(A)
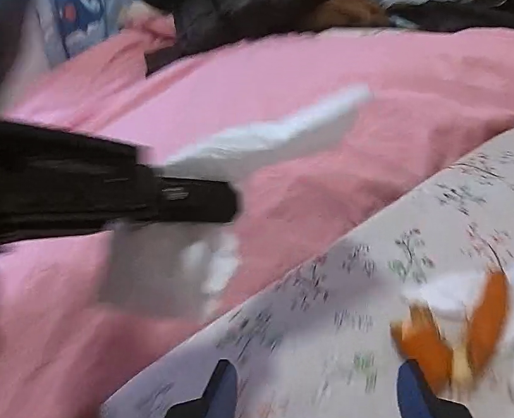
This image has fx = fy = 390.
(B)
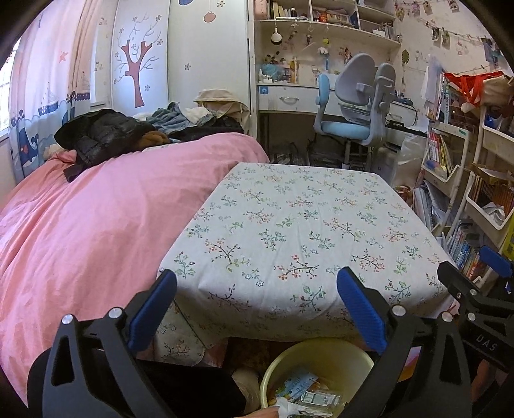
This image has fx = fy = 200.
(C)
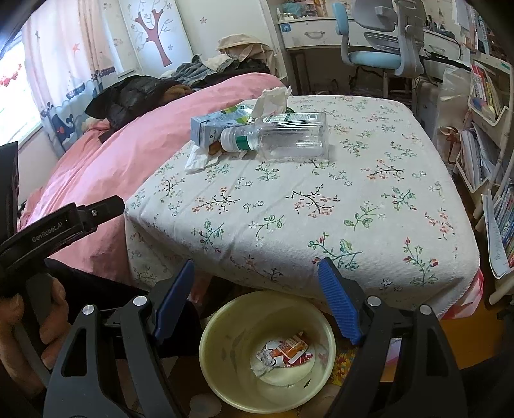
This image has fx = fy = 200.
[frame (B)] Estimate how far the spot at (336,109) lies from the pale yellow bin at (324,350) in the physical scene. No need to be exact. Approx. 1320 mm
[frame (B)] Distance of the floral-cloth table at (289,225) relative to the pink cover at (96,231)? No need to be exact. Approx. 335 mm
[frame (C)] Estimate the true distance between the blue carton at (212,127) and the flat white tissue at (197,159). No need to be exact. Approx. 58 mm
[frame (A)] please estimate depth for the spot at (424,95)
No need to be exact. Approx. 376 mm
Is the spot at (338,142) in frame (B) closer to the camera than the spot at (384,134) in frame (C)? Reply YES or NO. NO
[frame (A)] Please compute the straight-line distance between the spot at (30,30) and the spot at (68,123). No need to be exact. Approx. 723 mm
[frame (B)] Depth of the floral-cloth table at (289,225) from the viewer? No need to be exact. Approx. 348 mm
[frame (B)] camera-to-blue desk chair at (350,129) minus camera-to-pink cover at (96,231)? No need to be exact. Approx. 629 mm
